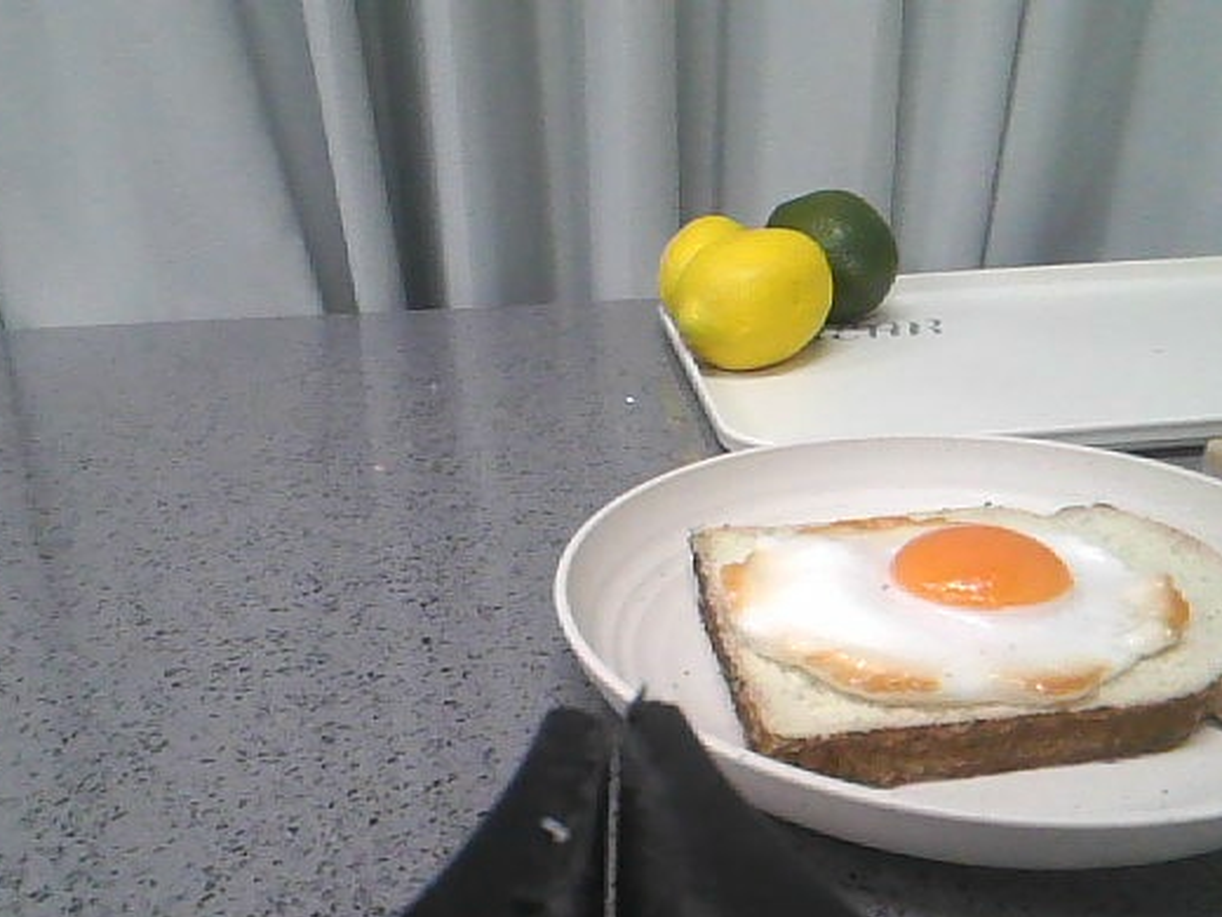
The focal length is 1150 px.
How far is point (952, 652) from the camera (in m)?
0.258
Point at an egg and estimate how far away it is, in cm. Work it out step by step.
Position in the image: (898, 610)
Endpoints: (732, 611), (1187, 611)
Apparent size = 1187 - 732 = 455 px
Actual size ≈ 10.8 cm
Depth = focal length × actual size / apparent size = 1150 × 10.8 / 455 = 27.3 cm
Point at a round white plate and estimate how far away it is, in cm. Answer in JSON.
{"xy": [992, 821], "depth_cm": 19.8}
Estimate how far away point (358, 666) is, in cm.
31.2
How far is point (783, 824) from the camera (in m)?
0.245
